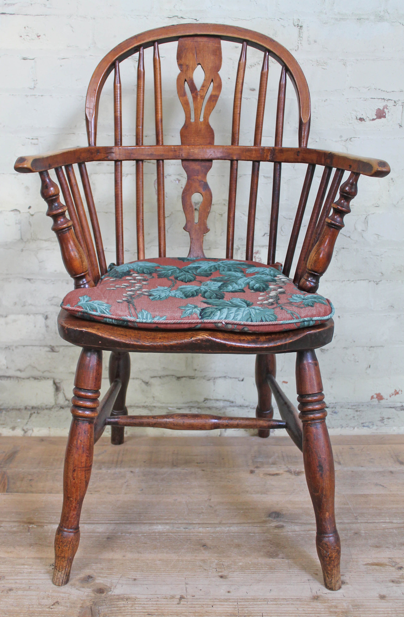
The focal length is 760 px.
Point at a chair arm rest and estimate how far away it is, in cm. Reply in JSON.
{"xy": [202, 155], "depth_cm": 142.7}
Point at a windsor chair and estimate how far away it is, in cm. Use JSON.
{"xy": [218, 292], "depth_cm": 118.9}
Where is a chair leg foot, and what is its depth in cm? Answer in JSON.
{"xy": [318, 464], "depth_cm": 115.9}
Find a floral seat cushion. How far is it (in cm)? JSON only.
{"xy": [198, 296], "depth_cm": 117.1}
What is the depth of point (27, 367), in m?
1.69
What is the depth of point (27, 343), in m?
1.68
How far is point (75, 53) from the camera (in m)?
1.55
